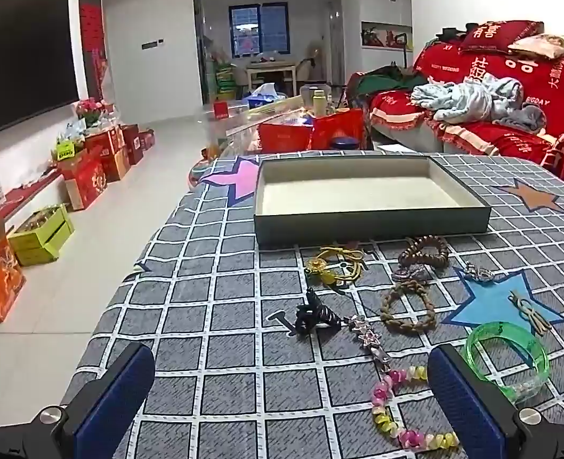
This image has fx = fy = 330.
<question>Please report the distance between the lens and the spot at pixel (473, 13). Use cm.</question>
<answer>about 208.9 centimetres</answer>
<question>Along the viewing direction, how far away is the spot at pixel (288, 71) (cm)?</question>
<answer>about 567.9 centimetres</answer>
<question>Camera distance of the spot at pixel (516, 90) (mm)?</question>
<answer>about 1485 millimetres</answer>
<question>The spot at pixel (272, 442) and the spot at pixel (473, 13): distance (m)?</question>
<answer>about 3.296 metres</answer>
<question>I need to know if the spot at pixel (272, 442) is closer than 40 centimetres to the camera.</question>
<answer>yes</answer>
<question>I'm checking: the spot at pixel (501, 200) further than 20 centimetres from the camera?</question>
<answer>yes</answer>
